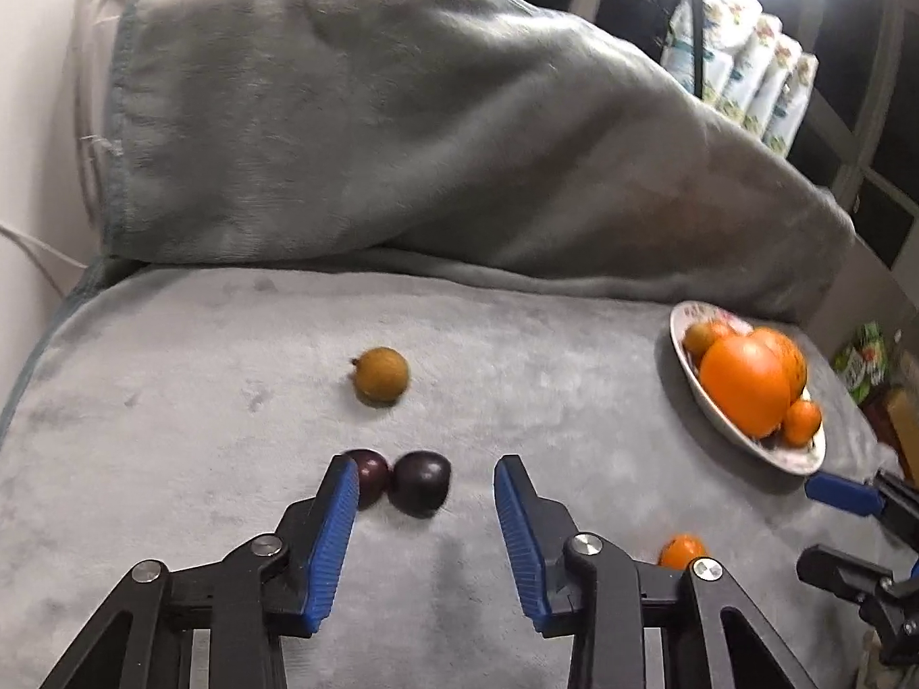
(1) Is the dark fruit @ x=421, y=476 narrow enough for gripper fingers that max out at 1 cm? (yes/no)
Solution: No.
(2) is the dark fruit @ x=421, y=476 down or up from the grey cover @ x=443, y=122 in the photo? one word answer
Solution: Down.
